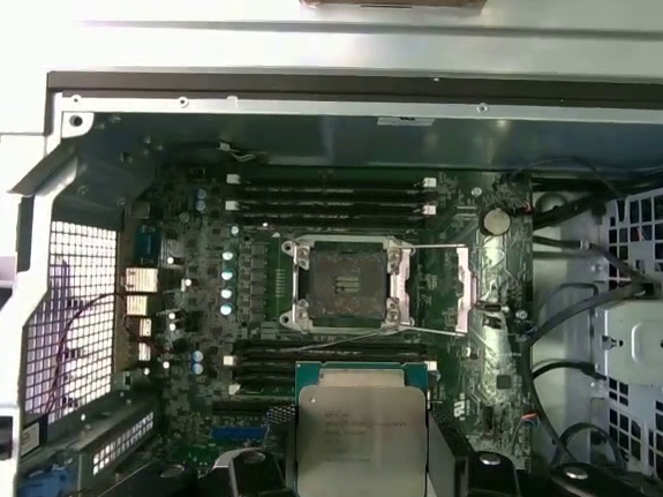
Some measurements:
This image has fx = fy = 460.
depth of the cpu at (361, 442): 151 millimeters.
the empty socket at (344, 287) depth estimate: 351 millimeters.
the motherboard at (197, 309) depth: 354 millimeters.
